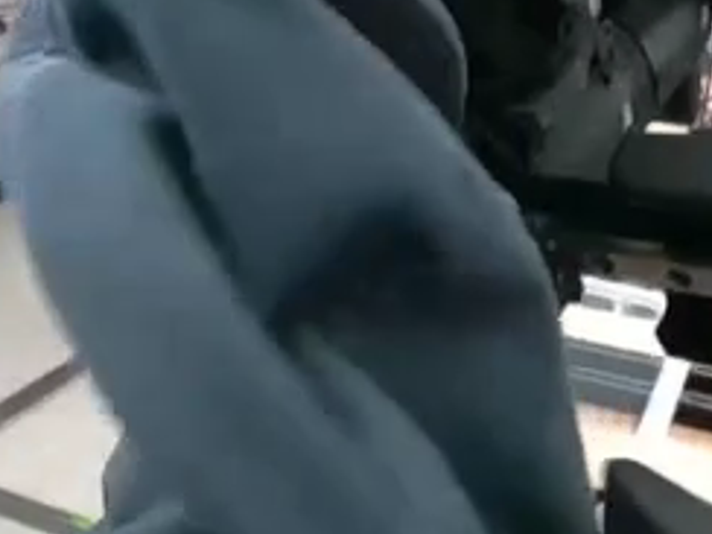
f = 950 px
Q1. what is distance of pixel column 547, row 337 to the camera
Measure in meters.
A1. Estimated at 0.084 m.

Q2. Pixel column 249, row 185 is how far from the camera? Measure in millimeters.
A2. Approximately 81 mm.

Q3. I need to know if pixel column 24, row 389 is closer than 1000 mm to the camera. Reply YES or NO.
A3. NO

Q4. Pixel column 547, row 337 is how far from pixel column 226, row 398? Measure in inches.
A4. 1.2 in

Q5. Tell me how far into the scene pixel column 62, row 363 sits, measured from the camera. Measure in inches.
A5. Depth: 107.1 in.

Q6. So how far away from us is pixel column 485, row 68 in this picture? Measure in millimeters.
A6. It's about 241 mm away.

